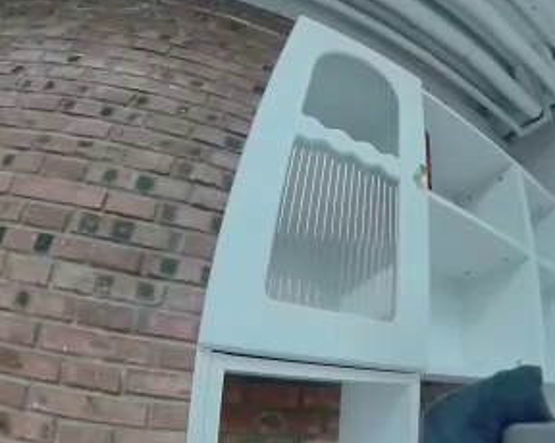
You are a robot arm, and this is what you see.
please estimate depth for the surface at <286, 289>
About 0.334 m.
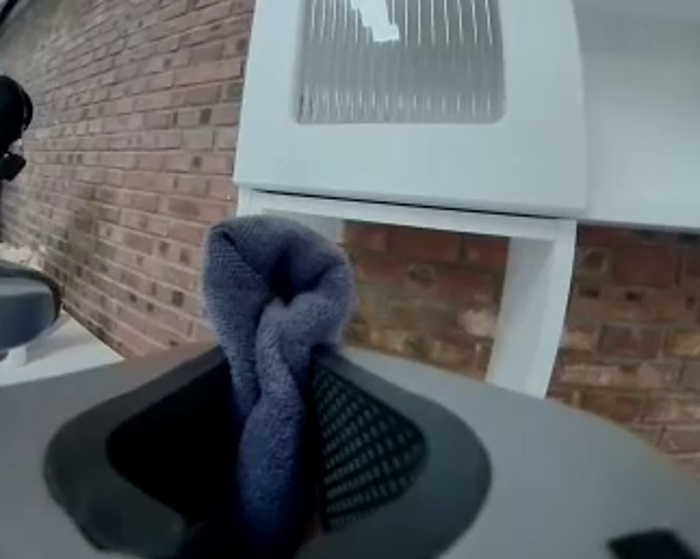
please estimate depth for the surface at <267, 328>
About 0.101 m.
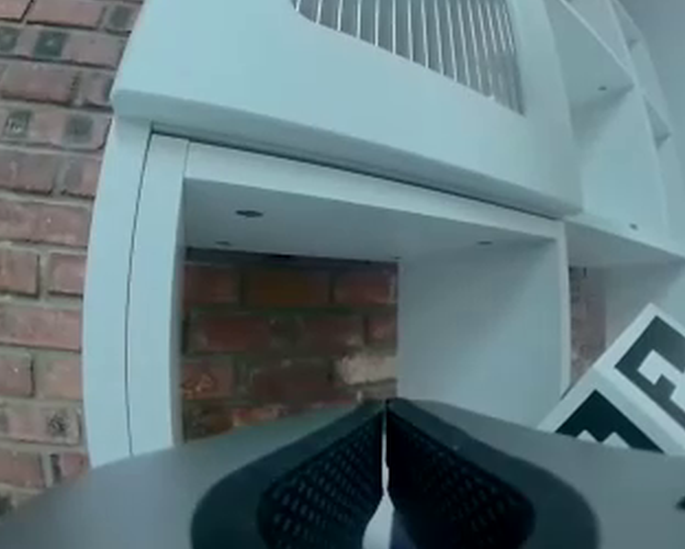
please estimate depth for the surface at <345, 493>
About 0.089 m.
